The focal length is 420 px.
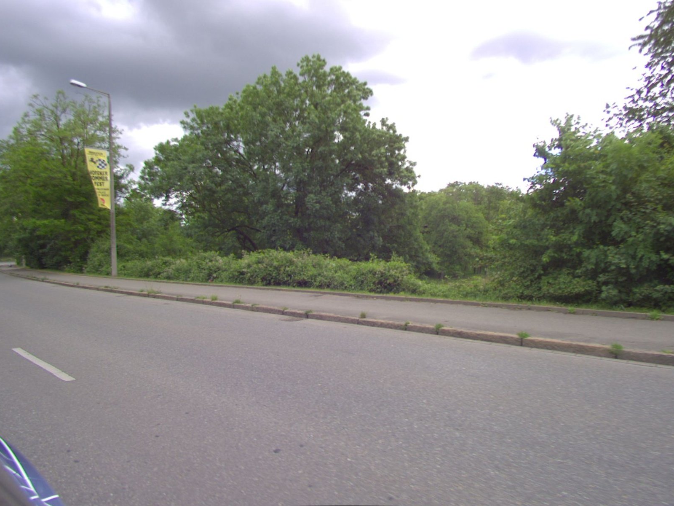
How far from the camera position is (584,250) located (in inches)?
355

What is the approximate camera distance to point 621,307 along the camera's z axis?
309 inches

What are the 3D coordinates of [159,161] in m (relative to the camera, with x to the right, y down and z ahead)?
(-14.43, -7.19, 34.61)

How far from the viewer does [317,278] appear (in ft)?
48.7

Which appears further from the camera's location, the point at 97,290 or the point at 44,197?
the point at 44,197

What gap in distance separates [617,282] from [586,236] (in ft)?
3.65

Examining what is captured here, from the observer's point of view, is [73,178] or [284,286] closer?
[284,286]

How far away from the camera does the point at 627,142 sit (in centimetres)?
830

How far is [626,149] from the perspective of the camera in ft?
27.1

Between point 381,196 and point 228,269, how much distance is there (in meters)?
14.4

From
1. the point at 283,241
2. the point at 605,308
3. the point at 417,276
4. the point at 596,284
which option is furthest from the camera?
the point at 283,241

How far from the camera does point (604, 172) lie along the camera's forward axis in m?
9.53

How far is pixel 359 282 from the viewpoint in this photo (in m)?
13.9

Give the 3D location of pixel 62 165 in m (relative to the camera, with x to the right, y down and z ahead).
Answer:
(-22.39, -6.93, 35.04)

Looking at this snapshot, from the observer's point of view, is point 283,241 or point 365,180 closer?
point 283,241

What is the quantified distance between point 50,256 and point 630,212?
1758 inches

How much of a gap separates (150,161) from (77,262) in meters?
10.5

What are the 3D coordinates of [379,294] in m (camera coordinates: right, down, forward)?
(1.19, 1.12, 11.75)

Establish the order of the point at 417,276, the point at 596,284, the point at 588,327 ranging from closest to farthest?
1. the point at 588,327
2. the point at 596,284
3. the point at 417,276

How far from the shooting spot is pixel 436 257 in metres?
33.8

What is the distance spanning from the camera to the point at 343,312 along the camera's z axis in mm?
9117

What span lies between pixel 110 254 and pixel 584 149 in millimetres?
32923

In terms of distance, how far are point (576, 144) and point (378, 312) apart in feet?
18.5
